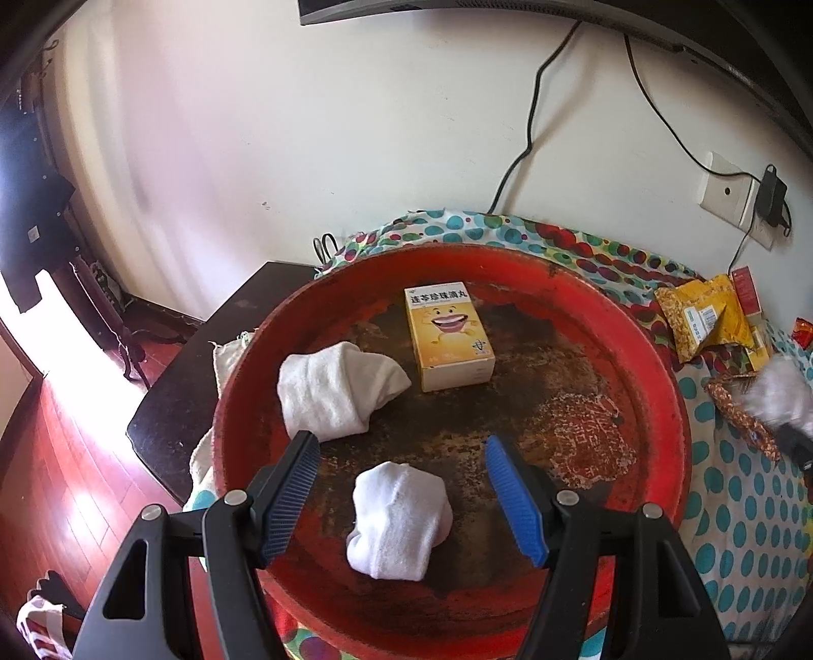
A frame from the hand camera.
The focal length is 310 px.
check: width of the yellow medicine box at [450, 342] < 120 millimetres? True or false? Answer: True
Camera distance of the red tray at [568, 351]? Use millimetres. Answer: 238 millimetres
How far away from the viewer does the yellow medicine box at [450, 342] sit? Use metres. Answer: 0.214 metres
